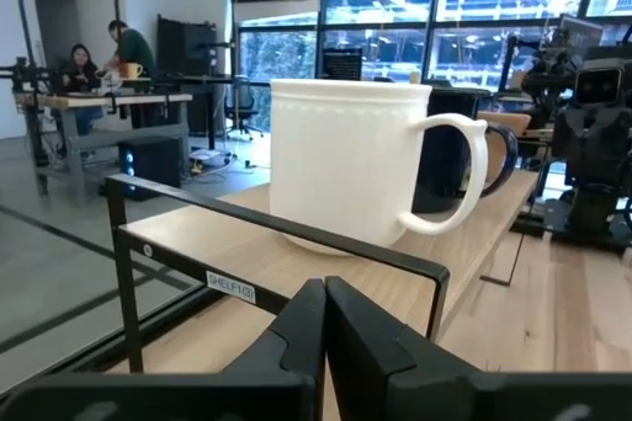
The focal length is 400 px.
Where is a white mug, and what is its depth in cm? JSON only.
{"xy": [350, 124], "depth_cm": 19.0}
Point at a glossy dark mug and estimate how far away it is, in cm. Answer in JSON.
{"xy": [446, 153], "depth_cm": 28.3}
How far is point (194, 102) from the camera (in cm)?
387.7
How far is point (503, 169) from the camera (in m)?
0.274
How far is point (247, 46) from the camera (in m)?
4.654
